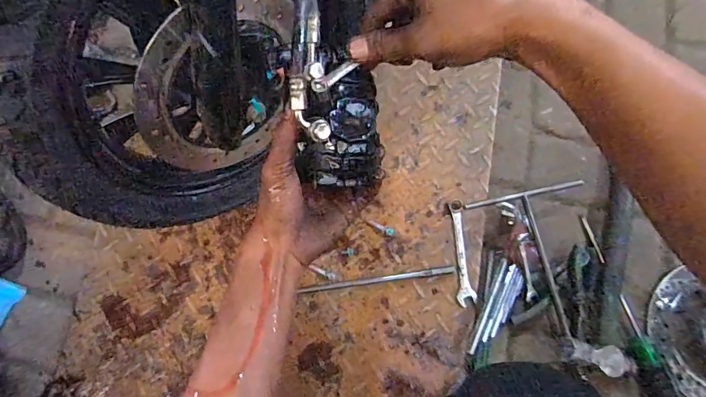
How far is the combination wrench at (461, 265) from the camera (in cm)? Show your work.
Opposite edges: (458, 201), (467, 307)
Physical span across the view ≈ 16.4 cm
Span in pixels = √((467 − 458)² + (307 − 201)²) = 106 px
Focal length ≈ 420 px
Depth = focal length × physical span / span in pixels = 420 × 16.4 / 106 = 65.0 cm
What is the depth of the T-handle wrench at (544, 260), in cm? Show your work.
Opposite edges: (568, 181), (568, 335)
Physical span across the view ≈ 22.4 cm
Span in pixels = 335 − 181 = 154 px
Depth = focal length × physical span / span in pixels = 420 × 22.4 / 154 = 61.1 cm
